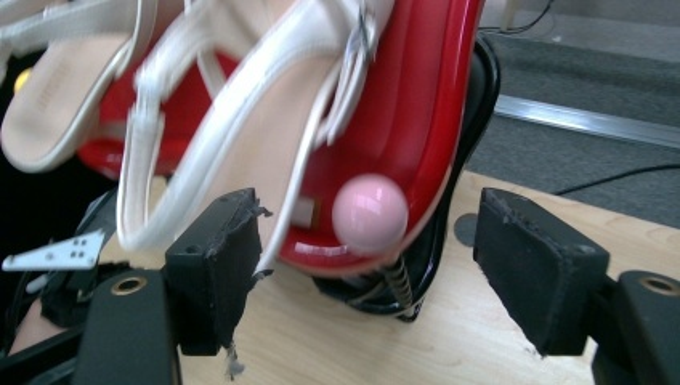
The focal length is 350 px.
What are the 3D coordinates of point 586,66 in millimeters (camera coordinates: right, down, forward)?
(909, -463, 1272)

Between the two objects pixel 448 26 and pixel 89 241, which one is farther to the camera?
pixel 89 241

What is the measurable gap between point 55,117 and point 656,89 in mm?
1605

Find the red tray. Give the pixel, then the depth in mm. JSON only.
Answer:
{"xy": [416, 103], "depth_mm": 168}

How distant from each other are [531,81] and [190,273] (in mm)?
1504

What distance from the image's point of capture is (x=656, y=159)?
1.059 meters

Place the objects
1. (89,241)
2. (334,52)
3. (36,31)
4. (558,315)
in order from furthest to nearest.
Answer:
1. (89,241)
2. (36,31)
3. (334,52)
4. (558,315)

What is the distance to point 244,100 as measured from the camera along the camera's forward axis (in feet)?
0.377

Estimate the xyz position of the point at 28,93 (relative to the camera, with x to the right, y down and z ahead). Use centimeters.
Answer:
(-17.0, -5.4, 19.0)

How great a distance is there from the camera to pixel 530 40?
1.386 meters

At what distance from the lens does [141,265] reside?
564 mm

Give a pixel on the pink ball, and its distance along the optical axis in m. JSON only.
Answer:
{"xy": [369, 214], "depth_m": 0.141}

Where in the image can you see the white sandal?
[241, 151]

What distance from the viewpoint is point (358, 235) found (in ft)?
0.467

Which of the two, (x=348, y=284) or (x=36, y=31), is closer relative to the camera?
(x=36, y=31)

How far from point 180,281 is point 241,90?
0.069 metres

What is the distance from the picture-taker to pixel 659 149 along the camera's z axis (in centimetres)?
106.8

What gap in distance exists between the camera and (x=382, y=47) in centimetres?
17.7

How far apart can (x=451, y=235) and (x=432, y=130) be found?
1.135ft

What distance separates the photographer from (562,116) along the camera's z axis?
1199mm
